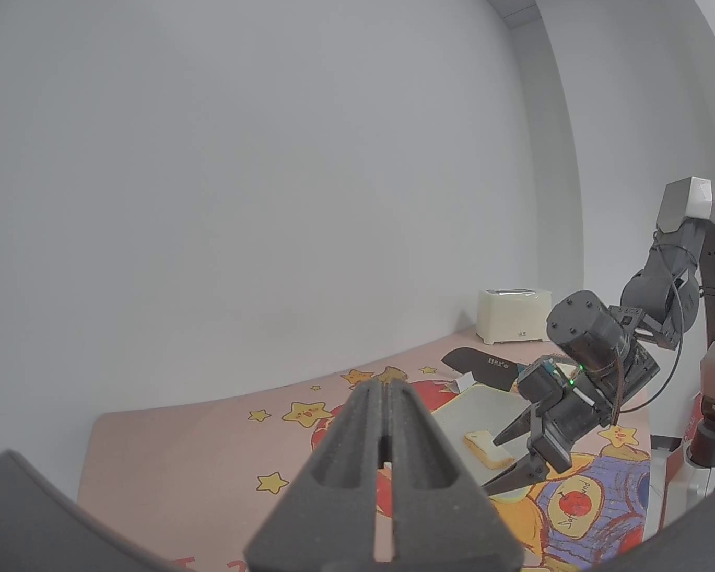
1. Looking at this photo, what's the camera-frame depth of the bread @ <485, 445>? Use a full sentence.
Looking through the camera, the bread @ <485, 445> is about 13.1 inches away.
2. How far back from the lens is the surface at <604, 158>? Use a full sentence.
In camera coordinates, the surface at <604, 158> has a depth of 40.0 inches.
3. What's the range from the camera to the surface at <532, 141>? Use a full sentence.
Relative to the camera, the surface at <532, 141> sits at a depth of 56.9 inches.
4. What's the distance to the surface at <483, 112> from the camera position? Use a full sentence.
As far as I can tell, the surface at <483, 112> is 39.9 inches from the camera.
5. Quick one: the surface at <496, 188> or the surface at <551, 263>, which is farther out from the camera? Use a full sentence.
Of the surface at <551, 263> and the surface at <496, 188>, the more distant from the viewpoint is the surface at <551, 263>.
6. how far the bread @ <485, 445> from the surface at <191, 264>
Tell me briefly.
Straight-line distance, the bread @ <485, 445> to the surface at <191, 264>: 21.0 inches.
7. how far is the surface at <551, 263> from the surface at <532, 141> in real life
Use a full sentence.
The surface at <532, 141> and the surface at <551, 263> are 33.1 inches apart.
